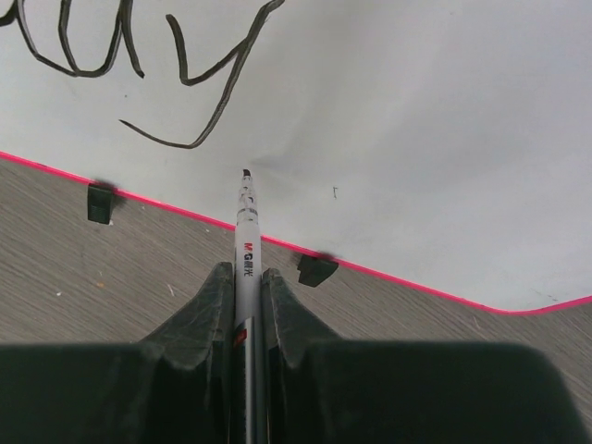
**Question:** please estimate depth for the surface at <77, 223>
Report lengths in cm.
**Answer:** Around 25.1 cm.

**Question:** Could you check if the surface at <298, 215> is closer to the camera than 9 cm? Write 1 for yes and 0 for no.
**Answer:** 0

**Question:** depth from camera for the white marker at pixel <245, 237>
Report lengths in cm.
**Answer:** Around 15.1 cm.

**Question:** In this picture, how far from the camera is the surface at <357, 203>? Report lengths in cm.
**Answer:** Around 20.3 cm.

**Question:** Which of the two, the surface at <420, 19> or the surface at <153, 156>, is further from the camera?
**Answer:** The surface at <153, 156>.

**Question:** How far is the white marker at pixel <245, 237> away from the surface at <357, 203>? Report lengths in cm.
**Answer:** Around 7.4 cm.

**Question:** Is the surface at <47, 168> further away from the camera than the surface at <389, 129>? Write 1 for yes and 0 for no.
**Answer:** 1

